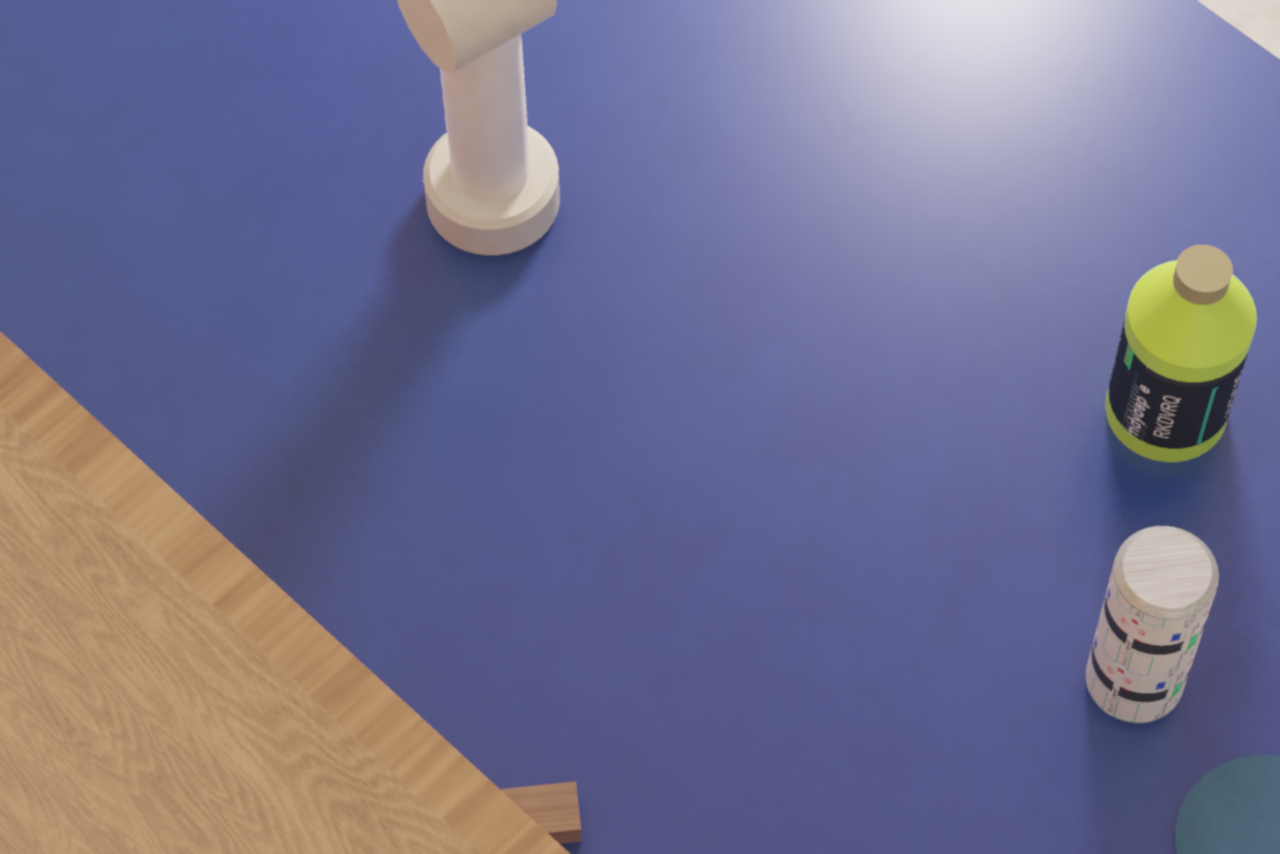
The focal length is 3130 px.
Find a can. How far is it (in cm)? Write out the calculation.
Location: (1151, 623)
Endpoints: (1101, 611), (1199, 637)
Apparent size = √((1199 - 1101)² + (637 - 611)²) = 101 px
Real size ≈ 5.2 cm
Distance = focal length · real size / apparent size = 3130 · 5.2 / 101 = 161.1 cm
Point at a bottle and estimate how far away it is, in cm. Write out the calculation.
Location: (1180, 356)
Endpoints: (1120, 335), (1242, 370)
Apparent size = √((1242 - 1120)² + (370 - 335)²) = 127 px
Real size ≈ 6.8 cm
Distance = focal length · real size / apparent size = 3130 · 6.8 / 127 = 167.6 cm
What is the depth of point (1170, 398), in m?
1.72
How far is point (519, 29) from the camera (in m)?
1.69
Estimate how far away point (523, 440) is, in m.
1.79
